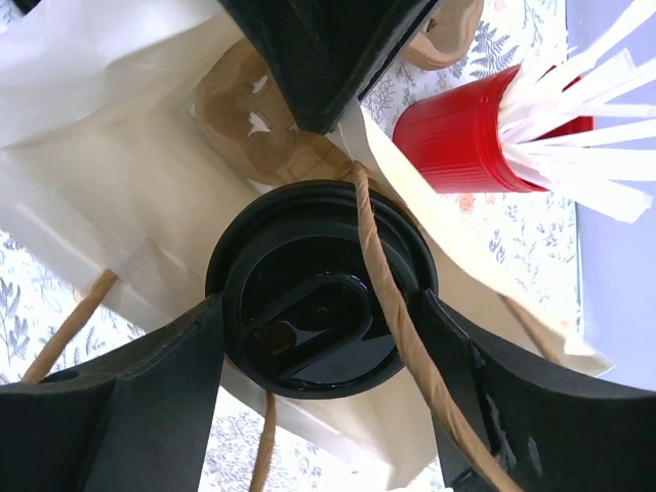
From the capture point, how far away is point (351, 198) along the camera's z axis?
0.14 m

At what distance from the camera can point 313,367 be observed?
15.0cm

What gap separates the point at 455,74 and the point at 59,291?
0.46 meters

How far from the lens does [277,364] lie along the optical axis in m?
0.15

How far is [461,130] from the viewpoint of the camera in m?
0.33

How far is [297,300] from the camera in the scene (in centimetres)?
14.3

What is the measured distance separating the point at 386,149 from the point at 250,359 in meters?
0.09

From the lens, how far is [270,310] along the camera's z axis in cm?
14.1

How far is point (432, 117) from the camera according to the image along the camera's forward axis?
1.227 feet

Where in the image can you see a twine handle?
(384, 277)

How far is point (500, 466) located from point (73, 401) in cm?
7.7

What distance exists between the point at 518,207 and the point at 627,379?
0.30m

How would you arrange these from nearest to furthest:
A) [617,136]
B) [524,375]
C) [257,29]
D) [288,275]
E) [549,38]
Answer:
[524,375], [257,29], [288,275], [617,136], [549,38]

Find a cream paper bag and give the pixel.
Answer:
(123, 185)

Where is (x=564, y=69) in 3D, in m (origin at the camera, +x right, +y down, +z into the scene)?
(0.182, -0.140, 0.307)

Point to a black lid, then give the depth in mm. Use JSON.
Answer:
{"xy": [308, 308], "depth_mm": 145}

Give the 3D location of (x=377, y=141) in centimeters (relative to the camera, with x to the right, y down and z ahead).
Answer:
(1.6, -3.5, 13.0)

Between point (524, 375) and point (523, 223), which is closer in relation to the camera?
point (524, 375)

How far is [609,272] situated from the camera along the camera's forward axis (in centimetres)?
55.1

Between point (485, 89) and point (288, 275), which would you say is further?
point (485, 89)
